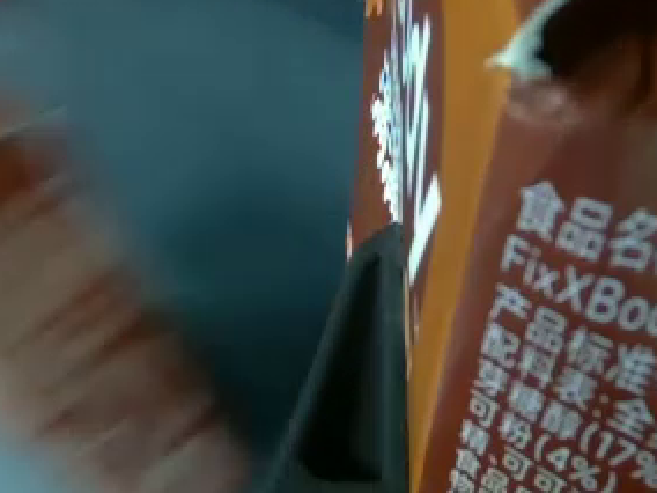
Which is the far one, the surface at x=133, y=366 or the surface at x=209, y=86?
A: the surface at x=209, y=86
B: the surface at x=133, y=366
A

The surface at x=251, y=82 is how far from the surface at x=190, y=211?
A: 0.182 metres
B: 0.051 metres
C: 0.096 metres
C

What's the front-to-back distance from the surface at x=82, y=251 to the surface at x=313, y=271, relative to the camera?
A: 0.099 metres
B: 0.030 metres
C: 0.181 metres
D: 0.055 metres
C

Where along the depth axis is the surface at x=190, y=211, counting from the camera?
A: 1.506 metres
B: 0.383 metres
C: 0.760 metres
B

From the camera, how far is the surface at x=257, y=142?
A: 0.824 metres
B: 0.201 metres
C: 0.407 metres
C

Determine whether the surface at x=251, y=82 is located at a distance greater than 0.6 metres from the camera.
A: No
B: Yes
A

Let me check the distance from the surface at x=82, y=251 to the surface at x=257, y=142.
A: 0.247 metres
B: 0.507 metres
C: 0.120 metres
A

